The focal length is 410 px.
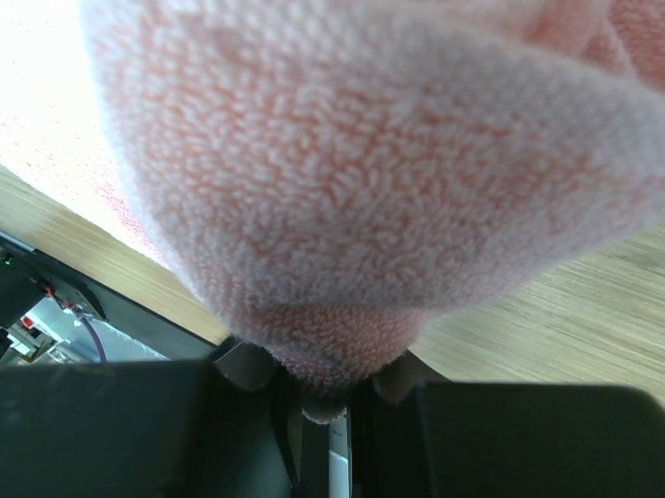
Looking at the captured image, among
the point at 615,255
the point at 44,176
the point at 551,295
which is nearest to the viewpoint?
the point at 615,255

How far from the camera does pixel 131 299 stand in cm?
38.5

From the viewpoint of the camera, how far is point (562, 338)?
142 mm

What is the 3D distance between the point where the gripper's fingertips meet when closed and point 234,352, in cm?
6.5

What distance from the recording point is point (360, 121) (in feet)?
0.18

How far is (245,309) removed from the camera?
0.08 meters

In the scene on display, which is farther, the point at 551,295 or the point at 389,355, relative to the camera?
the point at 551,295

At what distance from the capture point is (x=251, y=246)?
6.6cm

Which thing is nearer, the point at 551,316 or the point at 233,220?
the point at 233,220

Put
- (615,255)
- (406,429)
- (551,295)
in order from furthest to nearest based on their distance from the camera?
(551,295)
(615,255)
(406,429)

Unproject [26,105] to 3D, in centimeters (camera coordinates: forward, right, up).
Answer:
(14.2, -10.9, 5.1)

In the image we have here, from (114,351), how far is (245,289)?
0.63 m

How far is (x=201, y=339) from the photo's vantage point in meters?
0.36

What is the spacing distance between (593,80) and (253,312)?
0.07 meters

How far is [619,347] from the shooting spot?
13.2 cm

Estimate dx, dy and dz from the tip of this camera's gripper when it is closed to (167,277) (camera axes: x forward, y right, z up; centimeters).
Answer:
(14.2, -11.7, -0.3)

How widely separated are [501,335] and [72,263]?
39.6cm

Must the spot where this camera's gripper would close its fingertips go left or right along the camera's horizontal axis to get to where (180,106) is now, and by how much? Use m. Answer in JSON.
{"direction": "left", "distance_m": 0.018}

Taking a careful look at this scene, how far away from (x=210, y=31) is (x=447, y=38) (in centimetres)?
2.9

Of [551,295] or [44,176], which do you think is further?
[44,176]

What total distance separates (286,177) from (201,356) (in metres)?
0.38

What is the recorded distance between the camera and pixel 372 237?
0.215ft

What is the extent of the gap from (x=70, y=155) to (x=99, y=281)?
280 mm

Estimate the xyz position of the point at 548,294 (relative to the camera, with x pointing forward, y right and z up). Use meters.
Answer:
(0.131, 0.069, -0.015)

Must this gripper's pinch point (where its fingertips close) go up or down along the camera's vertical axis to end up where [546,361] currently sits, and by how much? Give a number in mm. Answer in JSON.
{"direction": "down", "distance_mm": 26}

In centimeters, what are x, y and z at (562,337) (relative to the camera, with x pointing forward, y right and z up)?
(14.2, 8.0, -3.1)

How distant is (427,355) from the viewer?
0.20 m
